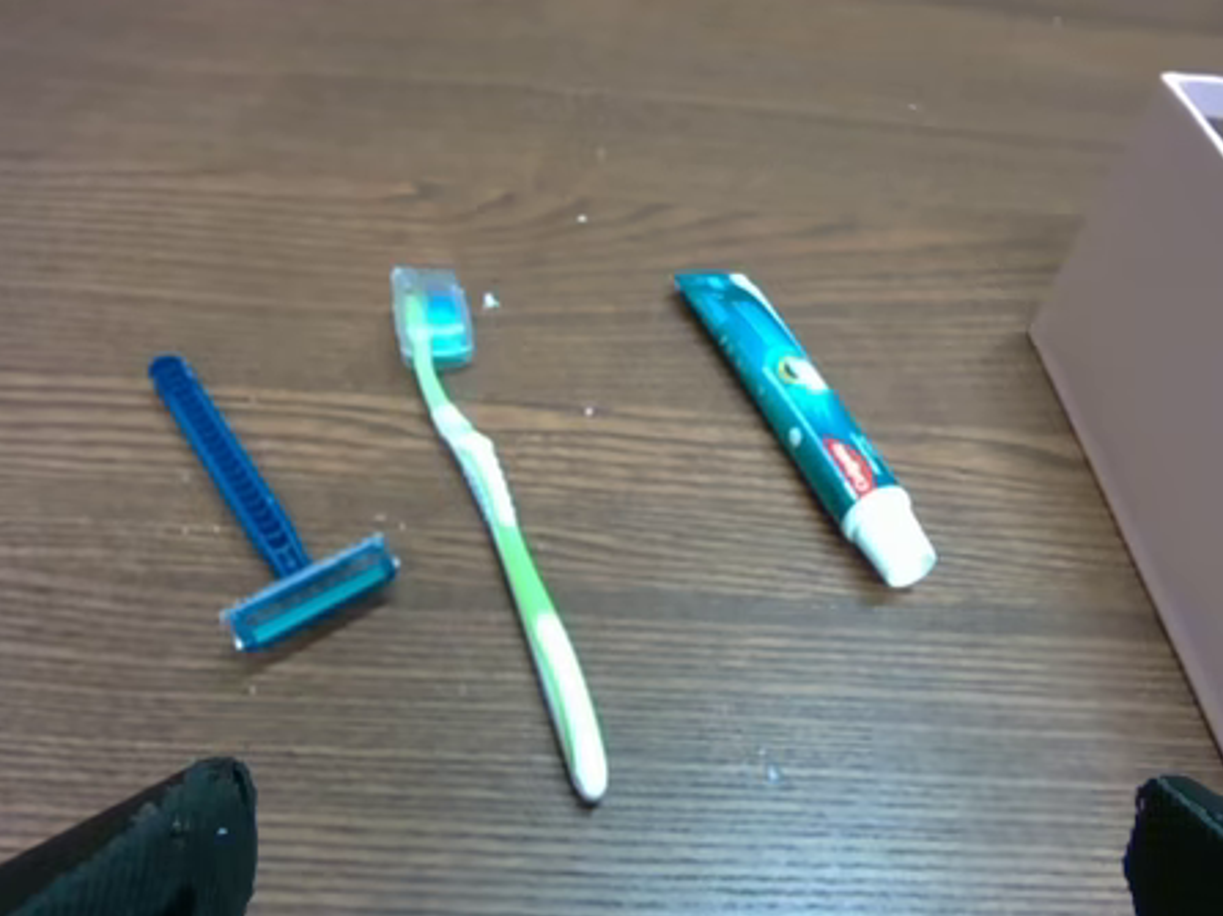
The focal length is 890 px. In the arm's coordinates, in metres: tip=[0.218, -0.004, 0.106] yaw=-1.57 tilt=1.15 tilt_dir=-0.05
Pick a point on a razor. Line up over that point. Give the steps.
Razor: pixel (259, 516)
Spot straight below the gripper: below the picture
Error right in the picture ≈ -0.109 m
Error up in the picture ≈ 0.116 m
Picture right, in the arm's axes = (cos(yaw), sin(yaw)) = (cos(-1.57), sin(-1.57)) = (0.001, -1.000)
Picture up, in the arm's axes = (-sin(yaw), cos(yaw)) = (1.000, 0.001)
Move = error right · picture right + error up · picture up = -0.109 · (0.001, -1.000) + 0.116 · (1.000, 0.001) = (0.116, 0.109) m
Target = tip + move = (0.218, -0.004) + (0.116, 0.109) = (0.334, 0.105) m
Distance to move = √(0.116² + 0.109²) = 0.159 m
Lined up before moving (within 0.02 m)? 0.159 ≥ 0.02, so no
